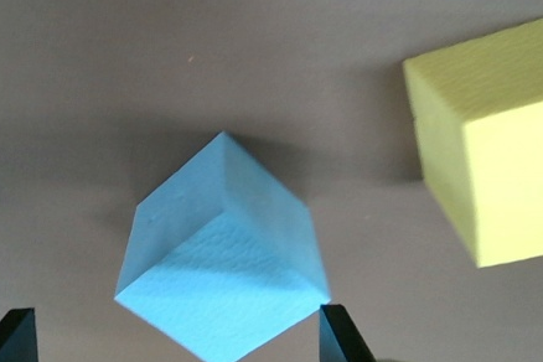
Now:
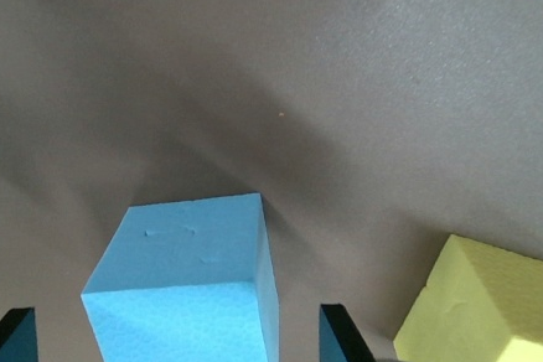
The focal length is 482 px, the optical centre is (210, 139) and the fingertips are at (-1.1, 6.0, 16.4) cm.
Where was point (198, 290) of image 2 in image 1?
[189, 243]
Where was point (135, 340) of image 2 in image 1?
[178, 307]
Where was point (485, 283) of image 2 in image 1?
[437, 88]
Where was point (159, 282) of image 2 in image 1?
[162, 253]
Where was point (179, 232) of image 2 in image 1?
[172, 204]
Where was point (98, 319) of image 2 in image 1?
[140, 307]
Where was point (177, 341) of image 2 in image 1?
[209, 290]
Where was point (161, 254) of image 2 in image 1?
[162, 230]
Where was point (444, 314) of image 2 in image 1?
[431, 134]
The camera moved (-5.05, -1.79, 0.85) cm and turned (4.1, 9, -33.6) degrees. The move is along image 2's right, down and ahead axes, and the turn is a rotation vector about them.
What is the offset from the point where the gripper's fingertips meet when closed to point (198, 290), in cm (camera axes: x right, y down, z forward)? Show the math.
Same point in image 1: (189, 243)
Lens distortion: small
With the camera's turn undone = (189, 243) rotated by (-4.1, -9, 33.6) degrees = (48, 229)
Shift in x = 48 - 198 = -150 px
Pixels from centre = 48 - 210 = -162 px
Depth = (focal length · move right - pixels from centre · move ahead) / shift = (482 · (-5.05) - (-162) · 0.85) / (-150) = (-2434.1 - (-137.7)) / (-150) = -2296.4 / (-150) = 15.3 cm
Right of the camera = (x - centre x) · depth / focal length = (198 - 210) · 15.3 / 482 = -0.4 cm
Down from the camera = (y - centre y) · depth / focal length = (290 - 139) · 15.3 / 482 = 4.8 cm
Offset = (right, down, depth) - fingertips = (-0.4, 4.8, 15.3) - (-1.1, 6.0, 16.4) = (0.7, -1.2, -1.1) cm
Between the fingers? maybe
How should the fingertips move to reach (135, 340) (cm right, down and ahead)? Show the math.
Same point in image 1: (178, 307)
Lens distortion: small
With the camera's turn undone = (178, 307) rotated by (-4.1, -9, 33.6) degrees = (-2, 280)
Shift in x = -2 - 135 = -137 px
Pixels from centre = -2 - 210 = -212 px
Depth = (focal length · move right - pixels from centre · move ahead) / shift = (482 · (-5.05) - (-212) · 0.85) / (-137) = (-2434.1 - (-180.2)) / (-137) = -2253.9 / (-137) = 16.5 cm
Right of the camera = (x - centre x) · depth / focal length = (135 - 210) · 16.5 / 482 = -2.6 cm
Down from the camera = (y - centre y) · depth / focal length = (340 - 139) · 16.5 / 482 = 6.9 cm
Offset = (right, down, depth) - fingertips = (-2.6, 6.9, 16.5) - (-1.1, 6.0, 16.4) = (-1.5, 0.9, 0.1) cm
Between the fingers? yes
